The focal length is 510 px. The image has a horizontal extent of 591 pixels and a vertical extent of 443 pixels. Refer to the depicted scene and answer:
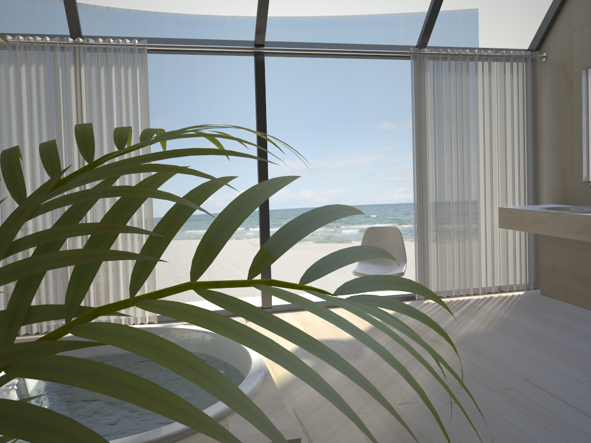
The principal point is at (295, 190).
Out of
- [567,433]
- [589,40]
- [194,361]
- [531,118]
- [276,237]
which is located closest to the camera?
[194,361]

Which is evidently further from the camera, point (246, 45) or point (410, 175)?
point (410, 175)

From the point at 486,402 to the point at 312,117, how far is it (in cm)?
1243

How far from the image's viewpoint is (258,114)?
13.2ft

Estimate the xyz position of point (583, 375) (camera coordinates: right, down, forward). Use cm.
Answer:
(151, 97, 268)

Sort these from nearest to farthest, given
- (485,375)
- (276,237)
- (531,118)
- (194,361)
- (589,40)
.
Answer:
(194,361), (276,237), (485,375), (589,40), (531,118)

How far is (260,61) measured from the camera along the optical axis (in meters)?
4.01

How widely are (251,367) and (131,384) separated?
239 cm

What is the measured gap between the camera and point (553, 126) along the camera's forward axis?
437cm

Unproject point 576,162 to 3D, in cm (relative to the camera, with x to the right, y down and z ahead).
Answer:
(228, -23, 413)

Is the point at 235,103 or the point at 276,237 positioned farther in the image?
the point at 235,103

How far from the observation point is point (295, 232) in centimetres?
40

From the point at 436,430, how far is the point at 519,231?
2.73m

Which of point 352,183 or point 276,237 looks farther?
point 352,183

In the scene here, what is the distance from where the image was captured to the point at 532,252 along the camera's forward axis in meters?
4.45

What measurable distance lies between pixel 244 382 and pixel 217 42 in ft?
8.55

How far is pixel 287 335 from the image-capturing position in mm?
297

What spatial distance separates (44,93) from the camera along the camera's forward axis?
359 cm

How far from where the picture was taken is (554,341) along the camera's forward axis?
322 centimetres

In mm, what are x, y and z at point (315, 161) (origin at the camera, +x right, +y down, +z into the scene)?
(564, -841, 14481)

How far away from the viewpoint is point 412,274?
572 inches

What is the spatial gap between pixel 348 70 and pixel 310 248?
5.17 m

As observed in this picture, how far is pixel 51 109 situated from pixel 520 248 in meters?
3.91
